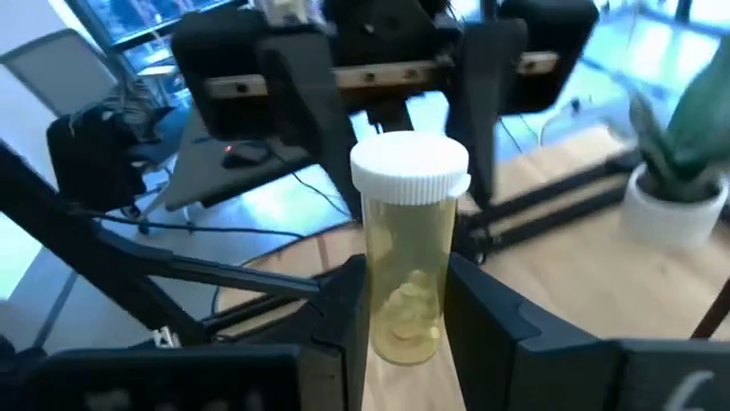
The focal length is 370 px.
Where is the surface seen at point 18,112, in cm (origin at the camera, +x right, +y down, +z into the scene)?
(-223.0, -59.4, 231.1)

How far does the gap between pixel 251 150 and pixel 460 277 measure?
786mm

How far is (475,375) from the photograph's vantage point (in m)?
0.076

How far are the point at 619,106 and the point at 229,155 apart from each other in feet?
7.159

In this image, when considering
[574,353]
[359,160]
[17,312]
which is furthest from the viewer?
[17,312]

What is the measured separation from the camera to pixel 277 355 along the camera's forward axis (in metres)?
0.035

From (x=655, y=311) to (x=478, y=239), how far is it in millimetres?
225

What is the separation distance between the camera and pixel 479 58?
14.2 cm

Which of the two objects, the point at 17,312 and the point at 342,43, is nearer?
the point at 342,43

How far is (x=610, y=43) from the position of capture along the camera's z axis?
259.9 cm

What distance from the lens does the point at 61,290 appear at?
2211 millimetres

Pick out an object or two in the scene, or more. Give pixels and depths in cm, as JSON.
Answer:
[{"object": "pale yellow medicine bottle", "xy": [406, 247], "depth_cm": 8.8}]

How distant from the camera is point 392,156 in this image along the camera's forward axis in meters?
0.082

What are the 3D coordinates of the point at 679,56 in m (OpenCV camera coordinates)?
(1.908, -0.932, 2.273)

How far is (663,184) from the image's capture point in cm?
43.9

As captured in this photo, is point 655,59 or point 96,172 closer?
point 96,172

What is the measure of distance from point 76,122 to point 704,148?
2.320 metres

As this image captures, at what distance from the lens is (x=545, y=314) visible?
69mm
